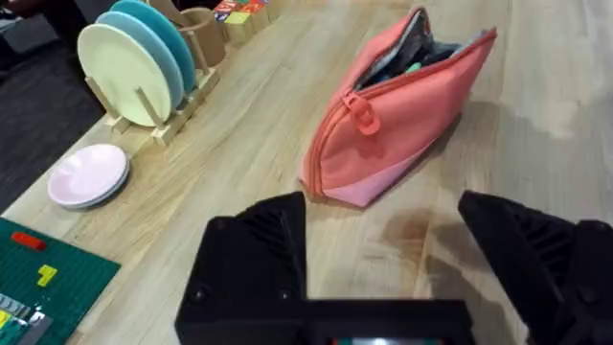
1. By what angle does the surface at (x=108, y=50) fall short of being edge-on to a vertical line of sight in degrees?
3
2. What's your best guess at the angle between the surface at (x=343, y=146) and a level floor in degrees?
79
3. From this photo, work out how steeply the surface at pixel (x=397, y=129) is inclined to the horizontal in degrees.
72
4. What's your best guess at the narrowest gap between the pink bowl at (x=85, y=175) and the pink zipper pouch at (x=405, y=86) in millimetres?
190
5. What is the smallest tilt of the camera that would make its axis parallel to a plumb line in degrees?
39
